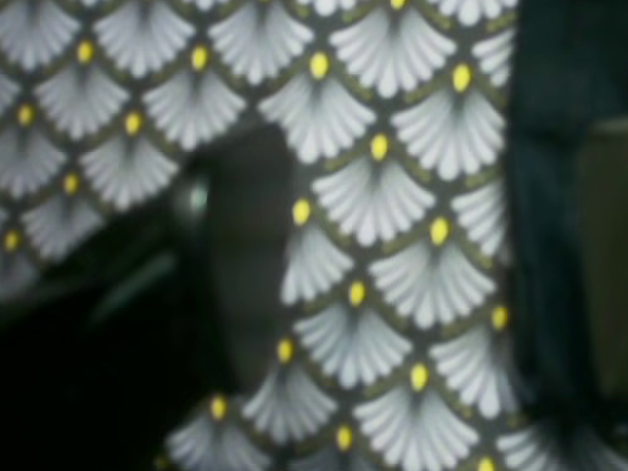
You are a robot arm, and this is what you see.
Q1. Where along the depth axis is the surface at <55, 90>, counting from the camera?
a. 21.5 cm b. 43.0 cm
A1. a

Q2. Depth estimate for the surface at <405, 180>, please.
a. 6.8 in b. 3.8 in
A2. a

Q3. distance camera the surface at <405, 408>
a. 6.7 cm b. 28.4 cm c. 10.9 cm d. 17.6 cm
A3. d

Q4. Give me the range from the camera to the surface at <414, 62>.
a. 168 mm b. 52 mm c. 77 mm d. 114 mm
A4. a

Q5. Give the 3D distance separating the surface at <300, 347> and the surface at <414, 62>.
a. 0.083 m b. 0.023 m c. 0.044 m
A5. a

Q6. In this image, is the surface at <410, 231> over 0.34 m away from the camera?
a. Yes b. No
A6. b

